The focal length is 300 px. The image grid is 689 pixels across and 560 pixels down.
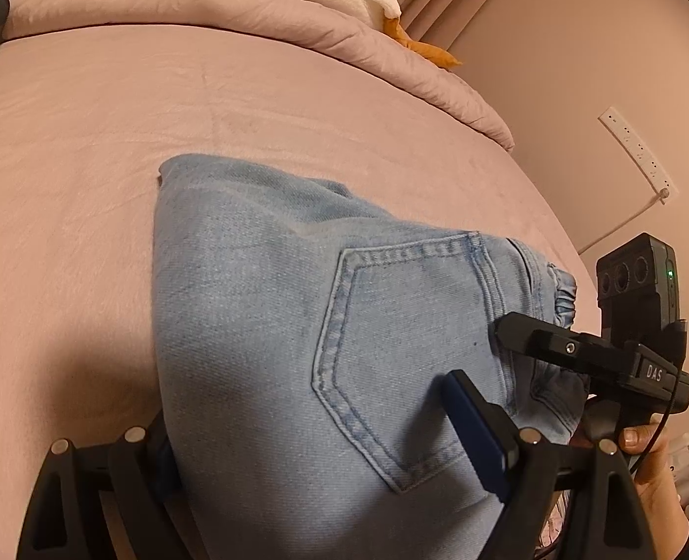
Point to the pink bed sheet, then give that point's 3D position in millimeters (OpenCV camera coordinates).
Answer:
[91,167], at (-129, -60, 107)

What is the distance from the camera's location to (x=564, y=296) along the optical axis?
168 mm

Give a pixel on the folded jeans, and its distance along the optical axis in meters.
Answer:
(318,354), 0.100 meters

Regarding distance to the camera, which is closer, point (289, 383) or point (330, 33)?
point (289, 383)

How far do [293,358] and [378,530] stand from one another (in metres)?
0.07

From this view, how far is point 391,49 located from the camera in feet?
1.42

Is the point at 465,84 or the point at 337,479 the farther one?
the point at 465,84

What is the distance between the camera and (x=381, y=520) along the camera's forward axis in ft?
0.27

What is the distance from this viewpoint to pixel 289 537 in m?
0.07

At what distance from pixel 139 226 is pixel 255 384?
87mm

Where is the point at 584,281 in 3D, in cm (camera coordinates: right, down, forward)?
(51.9, -0.2, 50.1)

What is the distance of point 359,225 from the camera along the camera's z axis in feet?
0.43

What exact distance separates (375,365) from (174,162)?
12.8 cm

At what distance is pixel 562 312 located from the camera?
16.7 centimetres

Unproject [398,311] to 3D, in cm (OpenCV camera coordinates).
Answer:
(2.2, 1.3, 12.2)

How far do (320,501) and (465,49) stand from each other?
1686 millimetres

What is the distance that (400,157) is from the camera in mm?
282

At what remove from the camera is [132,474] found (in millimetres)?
49

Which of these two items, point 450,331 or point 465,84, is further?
point 465,84
